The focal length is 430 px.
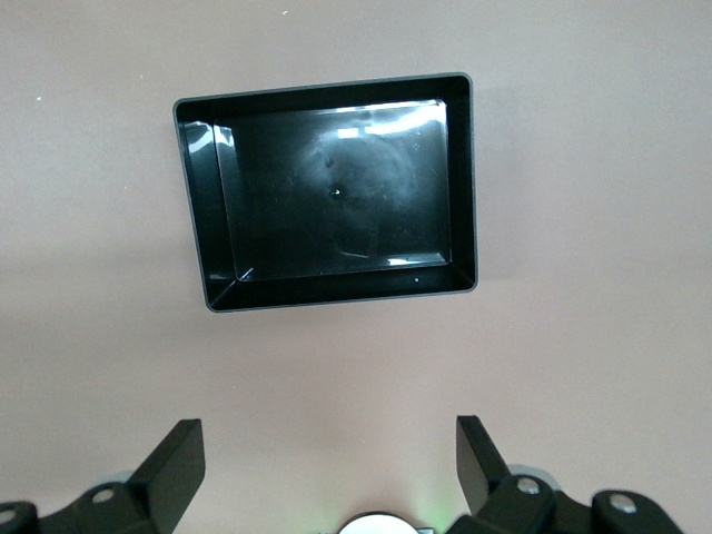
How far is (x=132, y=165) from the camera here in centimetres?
57.0

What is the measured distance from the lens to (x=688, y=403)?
63.2cm

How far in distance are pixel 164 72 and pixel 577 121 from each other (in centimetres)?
53.0

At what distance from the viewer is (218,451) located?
666 mm

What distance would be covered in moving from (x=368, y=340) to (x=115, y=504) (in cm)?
52.7

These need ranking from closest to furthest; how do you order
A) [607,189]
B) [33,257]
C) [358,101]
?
1. [358,101]
2. [607,189]
3. [33,257]

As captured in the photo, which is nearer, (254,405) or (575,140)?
(575,140)

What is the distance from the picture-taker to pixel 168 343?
2.053 feet

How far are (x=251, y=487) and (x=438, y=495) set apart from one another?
297 millimetres

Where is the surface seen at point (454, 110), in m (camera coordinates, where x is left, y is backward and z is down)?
(-0.115, -0.514, -0.190)

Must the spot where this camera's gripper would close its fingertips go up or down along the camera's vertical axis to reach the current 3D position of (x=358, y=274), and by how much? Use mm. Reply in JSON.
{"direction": "up", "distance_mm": 52}

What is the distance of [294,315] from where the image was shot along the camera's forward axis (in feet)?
2.02

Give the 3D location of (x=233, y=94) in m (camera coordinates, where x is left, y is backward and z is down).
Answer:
(0.130, -0.441, -0.180)

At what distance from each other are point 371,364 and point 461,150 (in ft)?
1.05

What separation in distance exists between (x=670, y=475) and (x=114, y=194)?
0.92m

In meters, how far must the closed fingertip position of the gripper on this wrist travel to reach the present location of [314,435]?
0.53

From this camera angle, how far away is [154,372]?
63.7 centimetres

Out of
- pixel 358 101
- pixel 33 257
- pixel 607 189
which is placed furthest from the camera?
pixel 33 257

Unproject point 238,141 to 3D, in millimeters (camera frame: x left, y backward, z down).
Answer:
(157, -560, -165)

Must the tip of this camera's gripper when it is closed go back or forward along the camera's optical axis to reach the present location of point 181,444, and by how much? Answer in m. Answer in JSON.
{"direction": "back", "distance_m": 0.032}

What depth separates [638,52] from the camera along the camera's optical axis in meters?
0.52

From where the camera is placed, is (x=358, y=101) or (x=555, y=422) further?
(x=555, y=422)

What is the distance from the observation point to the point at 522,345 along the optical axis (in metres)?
0.62

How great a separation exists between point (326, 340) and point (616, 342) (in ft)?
1.37

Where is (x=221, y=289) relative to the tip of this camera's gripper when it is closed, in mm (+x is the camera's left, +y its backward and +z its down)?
(162, -378, -33)

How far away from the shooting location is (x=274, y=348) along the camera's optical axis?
24.61 inches

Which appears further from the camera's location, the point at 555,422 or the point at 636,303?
the point at 555,422
